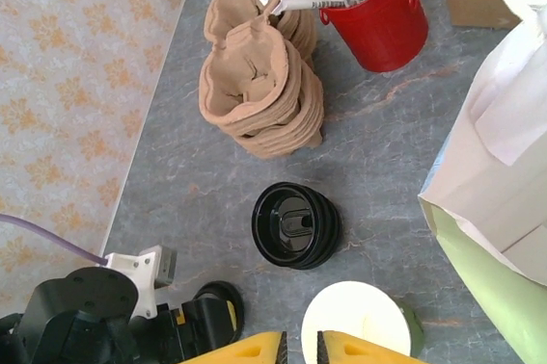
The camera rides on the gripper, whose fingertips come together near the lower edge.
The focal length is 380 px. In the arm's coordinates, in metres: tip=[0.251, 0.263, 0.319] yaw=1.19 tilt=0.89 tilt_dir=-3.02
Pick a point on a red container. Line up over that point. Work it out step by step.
Red container: at (384, 30)
Going straight down, the gripper lands at: (473, 328)
Offset right in the picture ≈ -0.038 m
Offset up in the picture ≈ 0.292 m
Picture right, in the arm's axes = (cos(yaw), sin(yaw)) = (cos(1.19), sin(1.19)) = (0.372, 0.928)
Picture up, in the arm's axes = (-sin(yaw), cos(yaw)) = (-0.928, 0.372)
Move = offset right × picture right + offset up × picture up = -0.038 × (0.372, 0.928) + 0.292 × (-0.928, 0.372) = (-0.285, 0.073) m
New position = tip + move = (0.251, 0.263) + (-0.285, 0.073) = (-0.034, 0.336) m
Length of the move = √((-0.285)² + 0.073²) = 0.294 m
Lined up before moving (within 0.02 m)? 0.294 ≥ 0.02, so no
